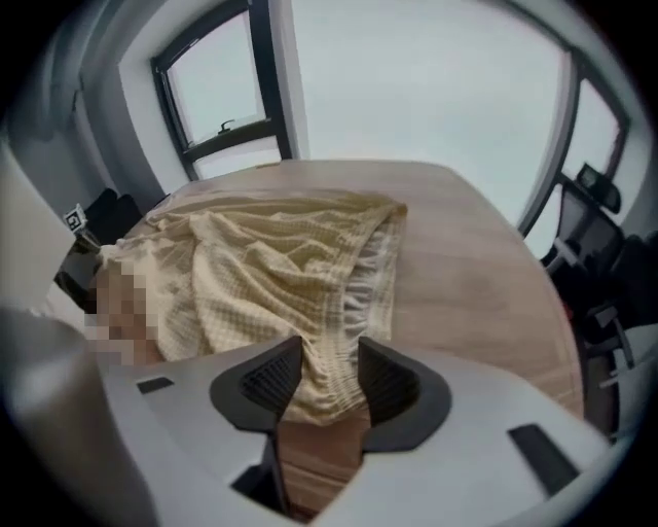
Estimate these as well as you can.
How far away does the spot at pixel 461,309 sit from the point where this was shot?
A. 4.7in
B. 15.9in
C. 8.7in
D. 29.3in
A
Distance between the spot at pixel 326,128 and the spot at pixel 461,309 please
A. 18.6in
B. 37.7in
B
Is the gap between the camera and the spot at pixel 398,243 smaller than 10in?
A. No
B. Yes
B
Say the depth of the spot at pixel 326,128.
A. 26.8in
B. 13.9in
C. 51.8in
A
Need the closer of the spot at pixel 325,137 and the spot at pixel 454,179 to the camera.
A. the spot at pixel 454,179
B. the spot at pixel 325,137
A
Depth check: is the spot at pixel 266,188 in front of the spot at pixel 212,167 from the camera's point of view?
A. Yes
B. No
A
